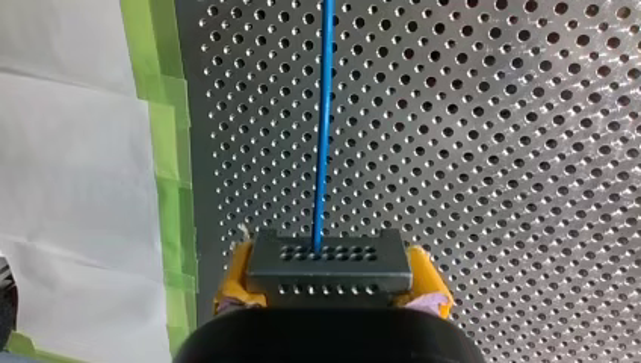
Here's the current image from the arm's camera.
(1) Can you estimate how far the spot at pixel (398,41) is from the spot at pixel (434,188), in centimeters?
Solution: 13.2
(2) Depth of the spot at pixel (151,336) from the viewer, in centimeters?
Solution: 60.8
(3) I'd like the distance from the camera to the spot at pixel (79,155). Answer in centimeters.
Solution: 48.6
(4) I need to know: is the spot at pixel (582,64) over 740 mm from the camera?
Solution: no
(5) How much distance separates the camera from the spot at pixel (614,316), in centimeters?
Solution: 43.3
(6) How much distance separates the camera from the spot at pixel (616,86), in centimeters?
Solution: 33.5
